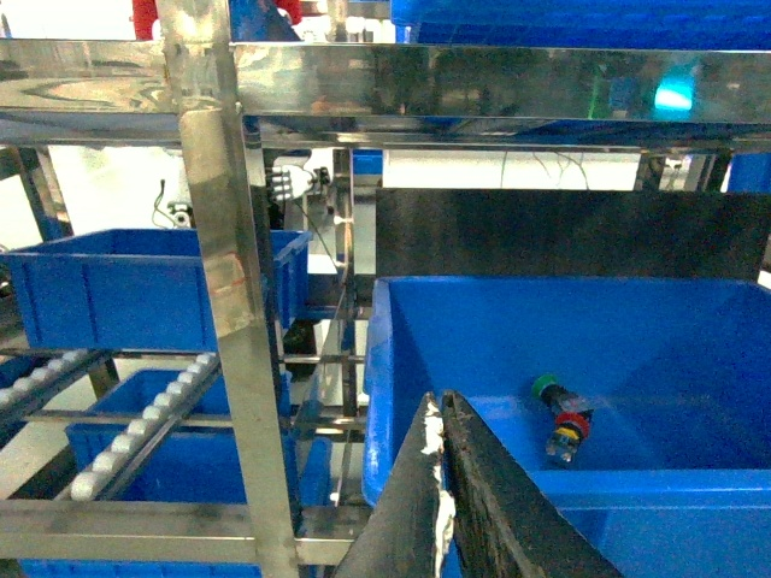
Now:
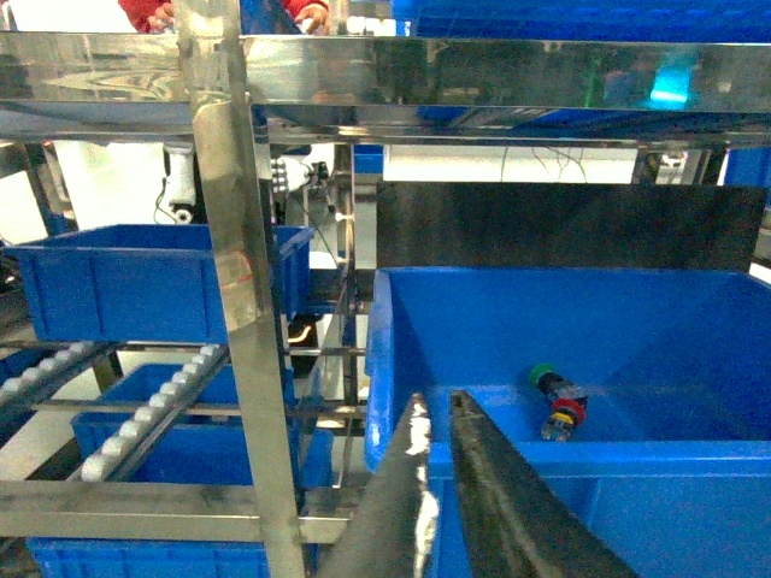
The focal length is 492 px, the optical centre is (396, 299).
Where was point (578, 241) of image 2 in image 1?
[583, 249]
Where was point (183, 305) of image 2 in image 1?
[179, 312]
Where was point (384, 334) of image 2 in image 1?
[383, 348]
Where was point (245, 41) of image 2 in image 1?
[235, 49]
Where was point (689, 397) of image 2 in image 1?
[696, 409]
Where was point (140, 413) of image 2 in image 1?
[133, 426]
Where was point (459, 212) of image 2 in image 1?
[460, 220]
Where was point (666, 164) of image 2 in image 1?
[667, 165]
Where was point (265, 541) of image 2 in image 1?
[261, 563]
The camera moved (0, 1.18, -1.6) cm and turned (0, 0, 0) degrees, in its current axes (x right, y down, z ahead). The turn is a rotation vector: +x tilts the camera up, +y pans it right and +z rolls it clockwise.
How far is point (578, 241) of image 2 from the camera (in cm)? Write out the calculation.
In image 1: (583, 249)
Lens distortion: small
Corrected for the turn = (583, 249) rotated by (0, 0, 0) degrees = (583, 249)
Parallax in y = 249 - 241 = 8 px, too small to triangulate
Depth ≈ 61.3 cm
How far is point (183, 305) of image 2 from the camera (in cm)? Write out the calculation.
In image 1: (179, 312)
Lens distortion: small
Corrected for the turn = (179, 312) rotated by (0, 0, 0) degrees = (179, 312)
Parallax in y = 312 - 305 = 7 px, too small to triangulate
Depth ≈ 82.2 cm
